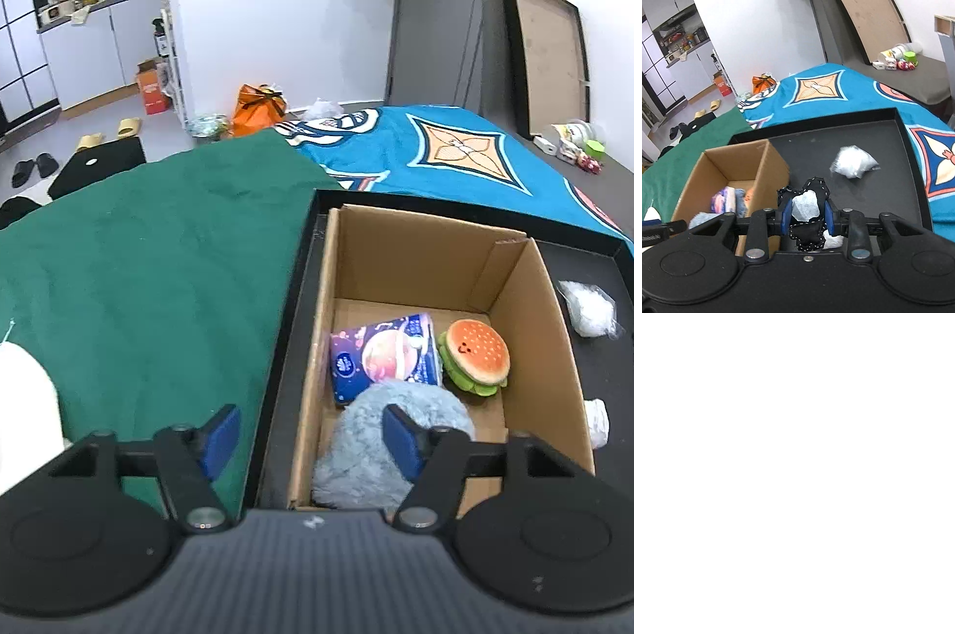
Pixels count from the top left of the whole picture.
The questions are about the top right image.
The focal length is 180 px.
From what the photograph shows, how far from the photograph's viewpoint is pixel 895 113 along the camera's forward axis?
334 millimetres

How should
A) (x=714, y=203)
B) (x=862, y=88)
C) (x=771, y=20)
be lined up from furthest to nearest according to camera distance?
1. (x=771, y=20)
2. (x=862, y=88)
3. (x=714, y=203)

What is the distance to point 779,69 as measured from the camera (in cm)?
149.1

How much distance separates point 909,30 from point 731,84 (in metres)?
1.501

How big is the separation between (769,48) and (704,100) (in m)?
1.383

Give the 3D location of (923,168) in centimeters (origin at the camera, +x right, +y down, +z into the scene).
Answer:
(21.8, 2.0, 25.8)

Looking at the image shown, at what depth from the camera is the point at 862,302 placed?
33mm

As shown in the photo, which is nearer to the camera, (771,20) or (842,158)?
(842,158)

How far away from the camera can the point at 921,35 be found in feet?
1.845

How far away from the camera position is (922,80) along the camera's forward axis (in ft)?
1.546

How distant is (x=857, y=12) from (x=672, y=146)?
1509mm

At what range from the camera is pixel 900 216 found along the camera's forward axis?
8.88 inches

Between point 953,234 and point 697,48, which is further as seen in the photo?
point 697,48

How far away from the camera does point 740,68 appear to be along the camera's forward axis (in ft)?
4.480

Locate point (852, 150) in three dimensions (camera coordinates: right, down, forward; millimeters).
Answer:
(89, -9, 290)

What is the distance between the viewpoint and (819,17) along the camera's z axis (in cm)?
122.1

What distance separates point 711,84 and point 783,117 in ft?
7.967
